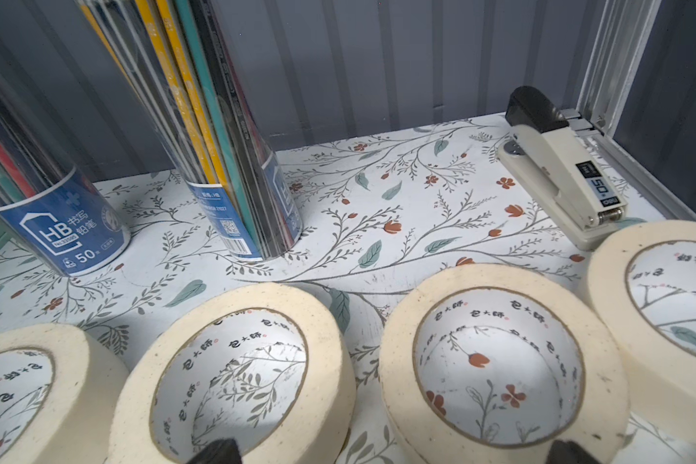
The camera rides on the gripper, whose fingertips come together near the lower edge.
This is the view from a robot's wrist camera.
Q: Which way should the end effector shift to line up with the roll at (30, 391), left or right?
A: left
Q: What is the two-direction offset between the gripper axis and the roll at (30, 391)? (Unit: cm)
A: 24.7 cm to the left; 7.8 cm down
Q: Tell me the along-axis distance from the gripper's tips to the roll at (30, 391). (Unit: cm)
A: around 9.9 cm
